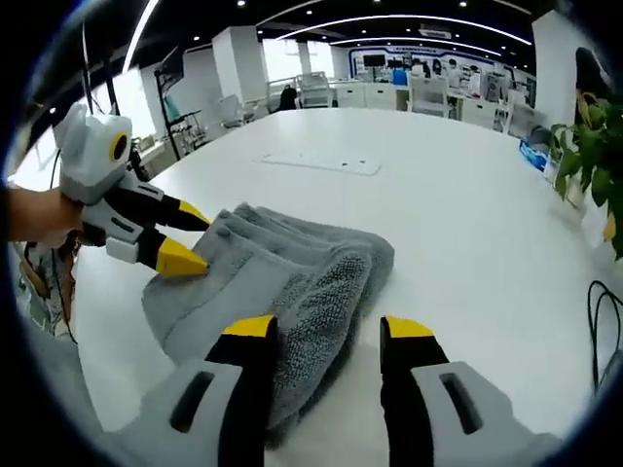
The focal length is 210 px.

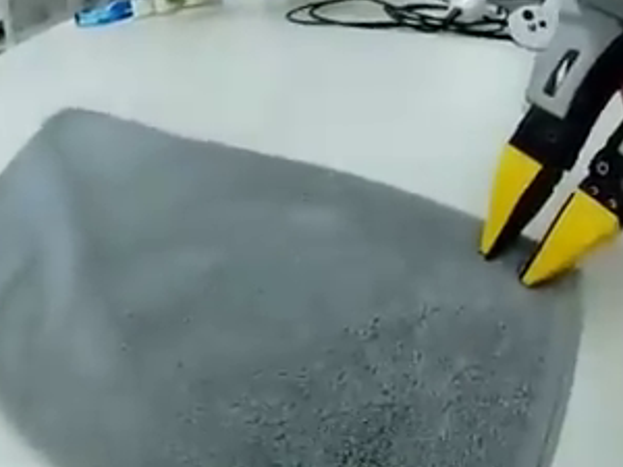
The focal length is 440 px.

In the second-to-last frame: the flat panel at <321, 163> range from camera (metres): 0.370
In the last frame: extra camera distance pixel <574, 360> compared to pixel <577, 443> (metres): 0.026
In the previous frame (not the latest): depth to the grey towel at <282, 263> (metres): 0.159
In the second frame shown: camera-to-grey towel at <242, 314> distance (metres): 0.165
